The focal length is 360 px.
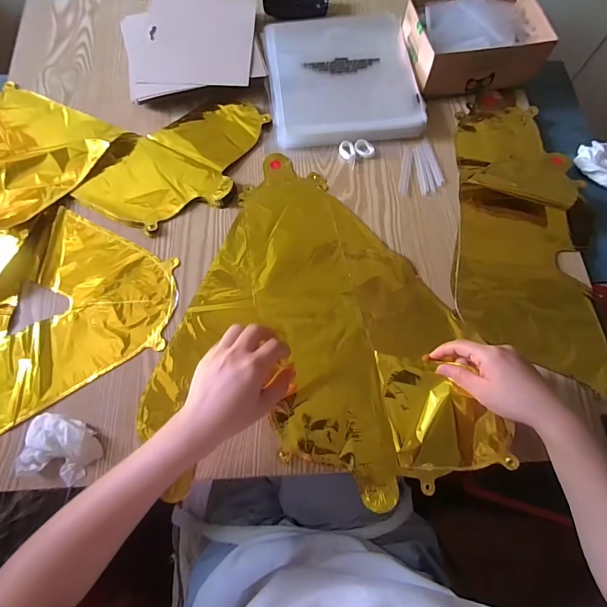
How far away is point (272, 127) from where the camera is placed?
0.541 m

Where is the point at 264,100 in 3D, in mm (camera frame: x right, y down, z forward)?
(-60, -312, 561)

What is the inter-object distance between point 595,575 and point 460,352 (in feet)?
0.815

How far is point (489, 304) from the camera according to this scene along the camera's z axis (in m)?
0.457

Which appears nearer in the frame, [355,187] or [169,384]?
[169,384]

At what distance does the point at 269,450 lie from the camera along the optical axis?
15.59 inches

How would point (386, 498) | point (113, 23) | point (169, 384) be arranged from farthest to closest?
1. point (113, 23)
2. point (169, 384)
3. point (386, 498)

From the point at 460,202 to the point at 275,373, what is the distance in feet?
1.154

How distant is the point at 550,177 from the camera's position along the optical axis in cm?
50.5

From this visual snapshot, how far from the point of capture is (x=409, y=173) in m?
0.521

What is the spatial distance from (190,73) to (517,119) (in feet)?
1.650

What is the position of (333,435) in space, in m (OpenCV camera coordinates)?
(0.033, 0.146, 0.402)

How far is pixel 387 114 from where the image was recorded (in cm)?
53.0

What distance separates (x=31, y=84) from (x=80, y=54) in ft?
0.295

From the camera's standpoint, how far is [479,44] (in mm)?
520

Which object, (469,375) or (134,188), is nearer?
(469,375)

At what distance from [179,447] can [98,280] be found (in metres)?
0.260

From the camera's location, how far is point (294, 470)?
0.389 metres

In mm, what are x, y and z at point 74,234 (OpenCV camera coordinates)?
(-302, -91, 481)

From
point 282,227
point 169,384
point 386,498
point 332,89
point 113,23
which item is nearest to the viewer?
point 386,498

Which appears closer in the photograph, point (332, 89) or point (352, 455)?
point (352, 455)

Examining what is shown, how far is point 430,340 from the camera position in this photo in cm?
43.2

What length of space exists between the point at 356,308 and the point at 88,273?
34.1cm
